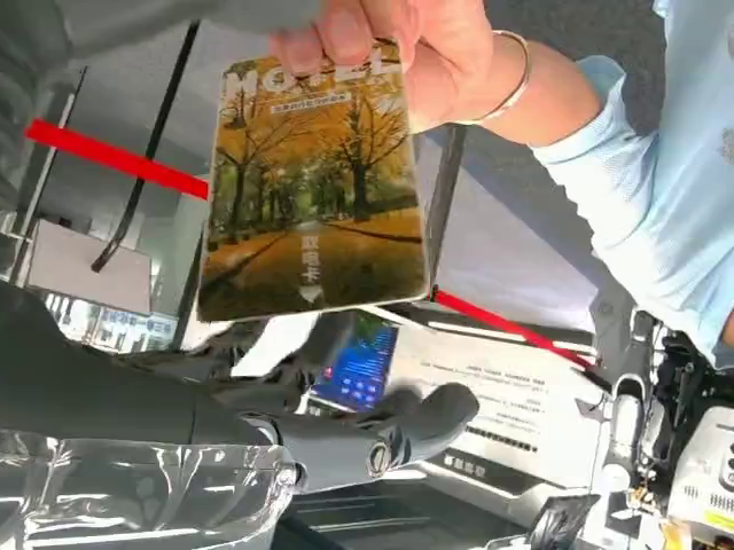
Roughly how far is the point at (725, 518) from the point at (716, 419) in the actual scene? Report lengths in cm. roughly 23.6 cm
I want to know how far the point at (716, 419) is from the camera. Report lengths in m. roughly 1.312 m
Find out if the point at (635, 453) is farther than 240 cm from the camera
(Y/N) N
